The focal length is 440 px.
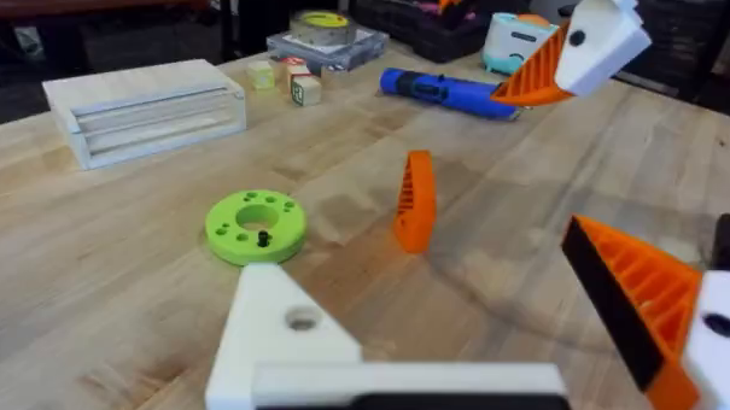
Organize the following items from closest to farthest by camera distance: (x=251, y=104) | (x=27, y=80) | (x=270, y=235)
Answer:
(x=270, y=235) < (x=251, y=104) < (x=27, y=80)

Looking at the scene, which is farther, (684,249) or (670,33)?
(670,33)

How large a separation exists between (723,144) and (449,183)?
0.499m

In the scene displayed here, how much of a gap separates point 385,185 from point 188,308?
9.66 inches

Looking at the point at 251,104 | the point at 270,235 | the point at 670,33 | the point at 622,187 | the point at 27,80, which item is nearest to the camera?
the point at 270,235

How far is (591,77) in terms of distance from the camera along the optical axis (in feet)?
0.937

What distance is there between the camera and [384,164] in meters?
0.525

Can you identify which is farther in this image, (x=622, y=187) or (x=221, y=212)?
(x=622, y=187)

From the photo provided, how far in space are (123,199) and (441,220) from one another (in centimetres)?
31.2

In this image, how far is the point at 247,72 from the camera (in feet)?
2.105

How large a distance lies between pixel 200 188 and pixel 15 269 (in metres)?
0.164

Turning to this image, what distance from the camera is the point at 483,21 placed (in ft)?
2.840

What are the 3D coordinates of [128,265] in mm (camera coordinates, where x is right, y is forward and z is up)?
(-193, 356, -50)

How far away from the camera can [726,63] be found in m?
1.667

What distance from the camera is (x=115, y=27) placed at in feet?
10.569

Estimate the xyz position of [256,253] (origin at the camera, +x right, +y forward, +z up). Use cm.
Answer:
(-8.9, 35.9, -4.0)

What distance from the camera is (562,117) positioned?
0.695 meters

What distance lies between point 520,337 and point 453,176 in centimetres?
22.3

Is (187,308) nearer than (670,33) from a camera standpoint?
Yes

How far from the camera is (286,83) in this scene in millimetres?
671

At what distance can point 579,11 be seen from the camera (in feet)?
0.916

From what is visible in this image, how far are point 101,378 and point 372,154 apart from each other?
1.178 feet

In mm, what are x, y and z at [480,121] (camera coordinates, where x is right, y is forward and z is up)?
(171, 651, 123)
